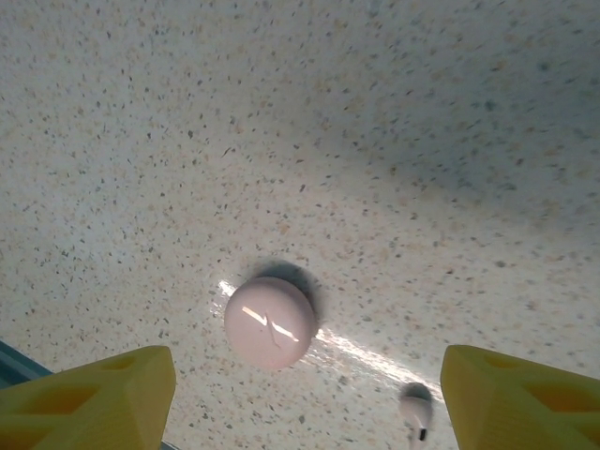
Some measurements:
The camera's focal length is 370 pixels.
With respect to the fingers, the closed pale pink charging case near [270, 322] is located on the left.
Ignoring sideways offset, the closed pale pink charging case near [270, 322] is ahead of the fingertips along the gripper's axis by 8.0 cm.
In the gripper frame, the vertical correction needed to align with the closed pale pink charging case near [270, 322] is 5.4 cm down.
